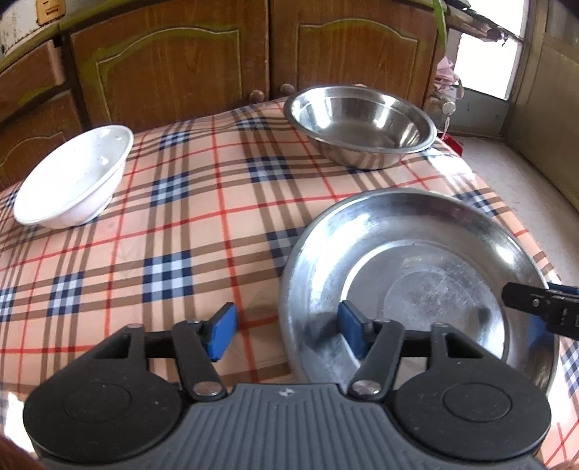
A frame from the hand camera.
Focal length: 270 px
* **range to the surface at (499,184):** 108 cm
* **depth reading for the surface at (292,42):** 40 cm
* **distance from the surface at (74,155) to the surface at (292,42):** 41 cm
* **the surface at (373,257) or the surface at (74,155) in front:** The surface at (373,257)
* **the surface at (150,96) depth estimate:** 41 cm
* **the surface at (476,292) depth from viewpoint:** 18 cm
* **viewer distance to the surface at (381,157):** 25 cm
